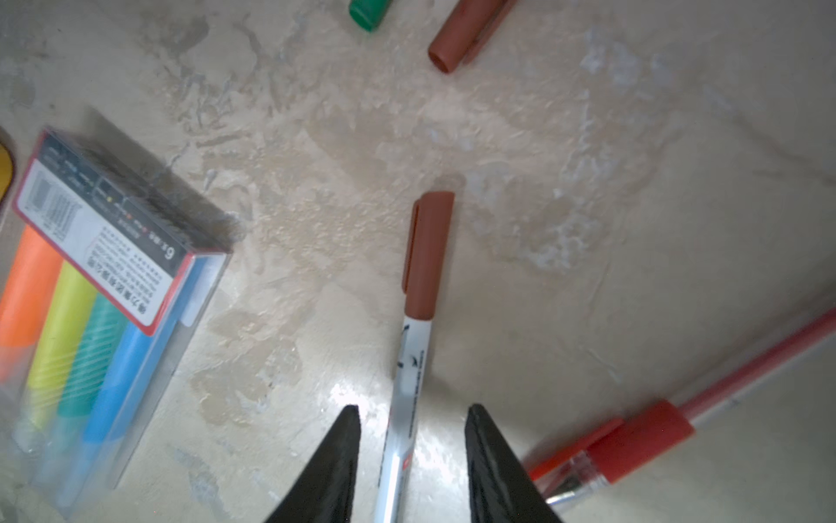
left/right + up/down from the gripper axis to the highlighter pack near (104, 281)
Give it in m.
0.130 meters to the left / 0.025 meters up.
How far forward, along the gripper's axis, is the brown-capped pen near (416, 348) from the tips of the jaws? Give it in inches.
About 0.8 inches.
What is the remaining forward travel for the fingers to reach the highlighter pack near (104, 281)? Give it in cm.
About 4.2 centimeters.
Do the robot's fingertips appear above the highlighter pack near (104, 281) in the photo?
No.
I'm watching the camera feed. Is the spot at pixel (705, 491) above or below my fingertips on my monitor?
Below.
